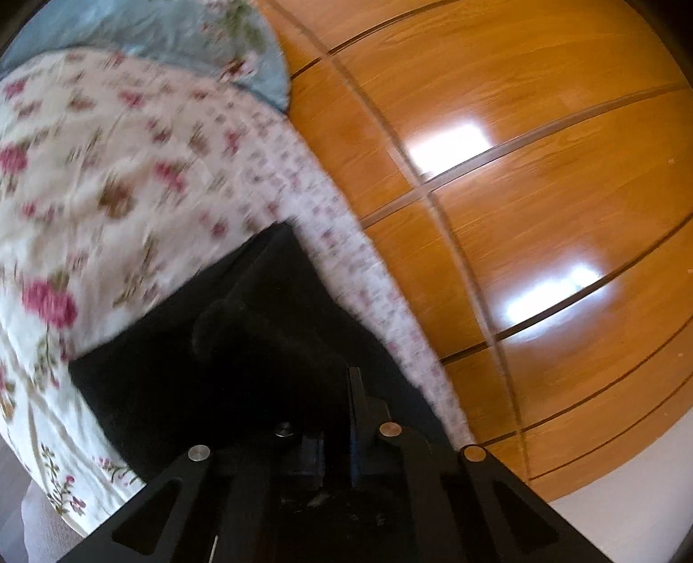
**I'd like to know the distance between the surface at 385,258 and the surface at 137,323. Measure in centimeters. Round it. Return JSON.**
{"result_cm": 55}

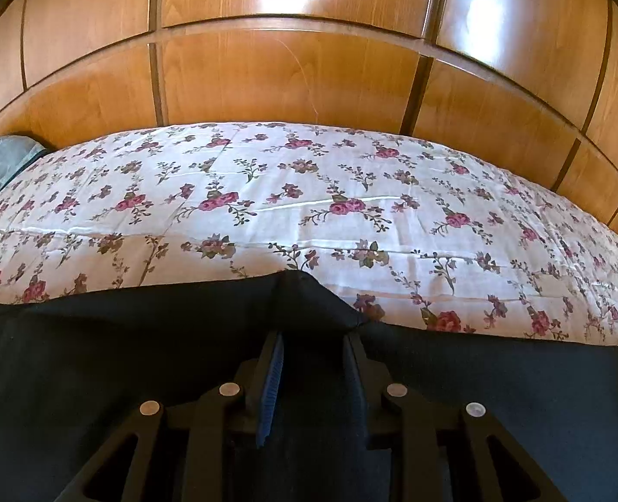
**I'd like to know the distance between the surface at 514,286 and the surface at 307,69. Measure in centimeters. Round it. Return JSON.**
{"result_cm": 36}

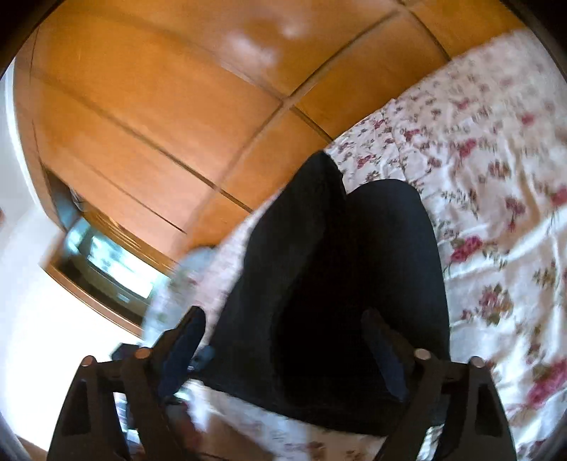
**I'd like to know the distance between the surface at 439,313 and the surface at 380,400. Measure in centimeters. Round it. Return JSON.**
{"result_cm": 6}

